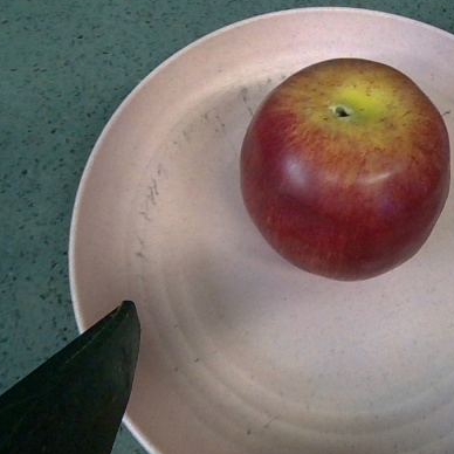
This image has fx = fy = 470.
A grasp on the apple at (344, 158) requires a jaw opening of about 0.072 metres.
Between the plate at (287, 380) and the apple at (344, 158), the one closer to the camera is the apple.
